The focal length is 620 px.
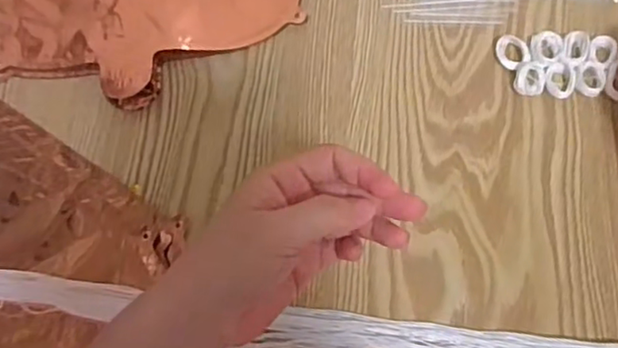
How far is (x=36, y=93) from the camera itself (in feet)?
1.605

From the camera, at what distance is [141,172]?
0.459 meters

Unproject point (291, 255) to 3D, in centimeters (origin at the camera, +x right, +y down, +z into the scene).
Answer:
(-0.7, 3.7, 28.5)

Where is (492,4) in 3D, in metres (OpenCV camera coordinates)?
(0.152, -0.139, 0.504)

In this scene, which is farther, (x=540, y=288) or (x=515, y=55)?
(x=515, y=55)

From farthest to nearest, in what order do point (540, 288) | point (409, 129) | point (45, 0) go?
point (45, 0) → point (409, 129) → point (540, 288)

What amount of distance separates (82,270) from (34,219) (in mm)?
51

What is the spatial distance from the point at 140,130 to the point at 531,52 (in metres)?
0.303

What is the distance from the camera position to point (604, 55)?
480mm

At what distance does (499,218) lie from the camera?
435mm

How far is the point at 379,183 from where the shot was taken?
0.299 metres

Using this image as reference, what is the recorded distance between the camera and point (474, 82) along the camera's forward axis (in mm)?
477

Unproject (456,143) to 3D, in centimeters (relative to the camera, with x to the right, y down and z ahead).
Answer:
(11.1, -2.3, 45.8)

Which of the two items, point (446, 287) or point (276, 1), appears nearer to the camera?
point (446, 287)

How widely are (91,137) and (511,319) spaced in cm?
32.6

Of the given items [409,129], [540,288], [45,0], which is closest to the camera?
[540,288]

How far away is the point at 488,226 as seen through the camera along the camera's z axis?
0.433 meters

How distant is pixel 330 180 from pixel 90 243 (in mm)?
206

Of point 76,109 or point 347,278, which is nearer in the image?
point 347,278

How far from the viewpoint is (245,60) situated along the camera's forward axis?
1.622 ft

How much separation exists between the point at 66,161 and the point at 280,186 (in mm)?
224

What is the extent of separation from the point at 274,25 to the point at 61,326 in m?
0.270

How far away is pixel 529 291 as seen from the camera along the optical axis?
414 mm
